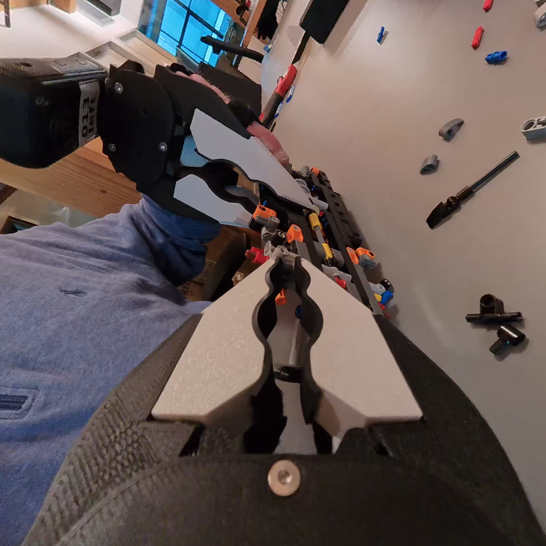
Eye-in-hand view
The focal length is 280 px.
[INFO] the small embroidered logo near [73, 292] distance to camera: 297 mm
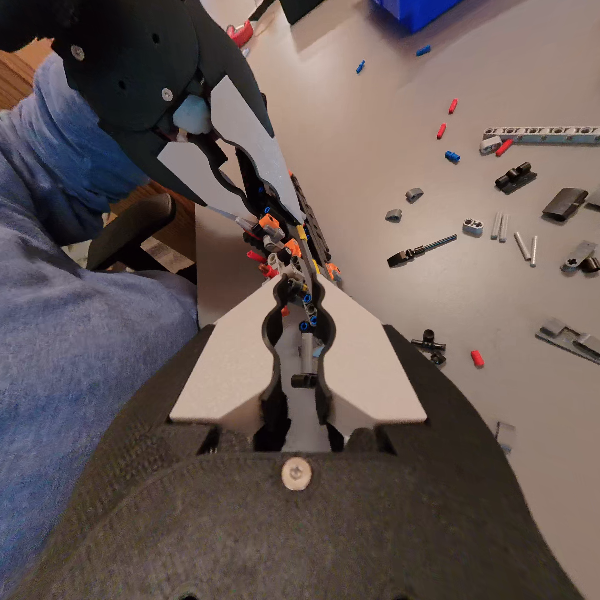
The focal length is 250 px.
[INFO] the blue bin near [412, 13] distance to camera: 309 mm
